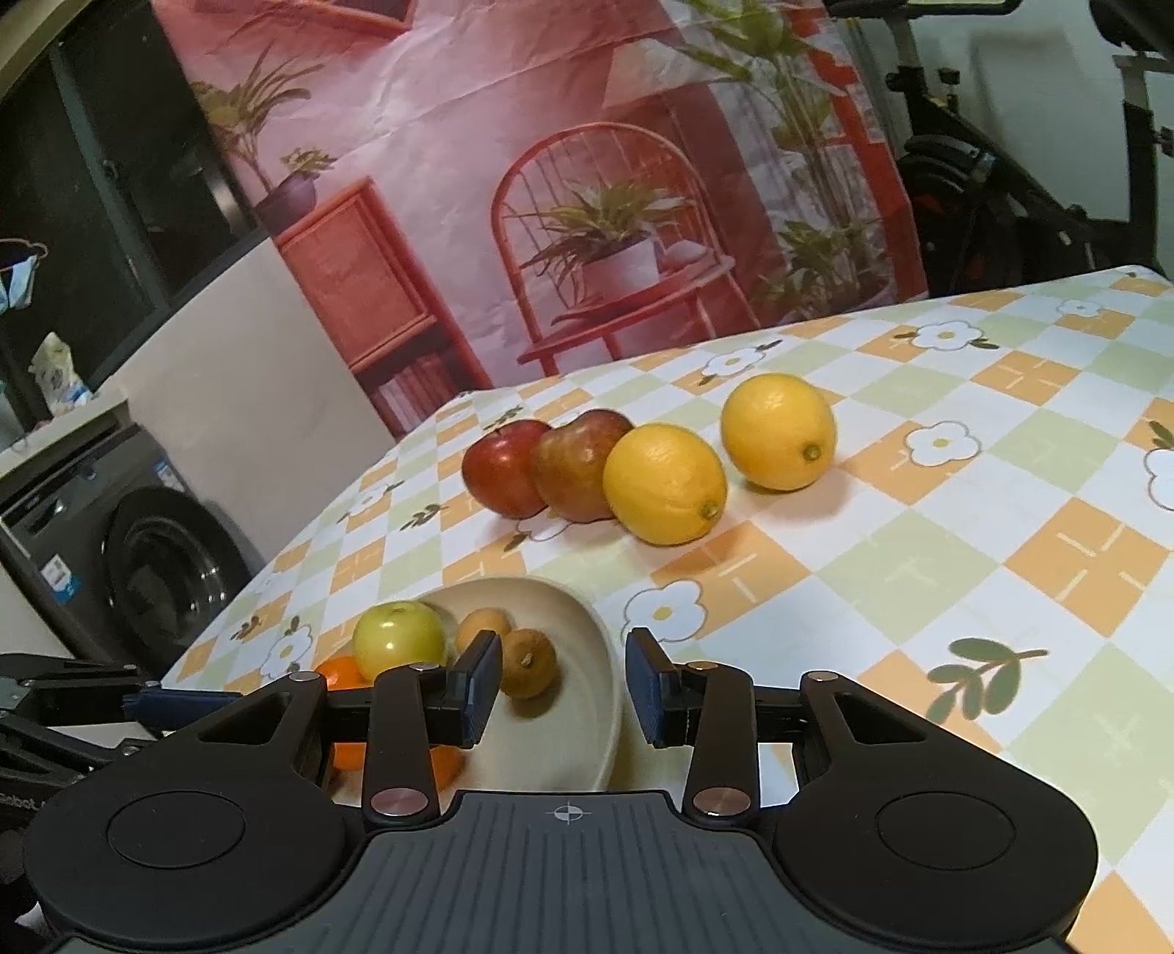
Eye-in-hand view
Q: With the gripper at the image centre, which of its sides is less likely to bump the washing machine at (108, 544), right or left?
A: right
Q: A crop window starts centred on the image; to bring it closer to the washing machine at (108, 544), should it slide left or right?
A: left
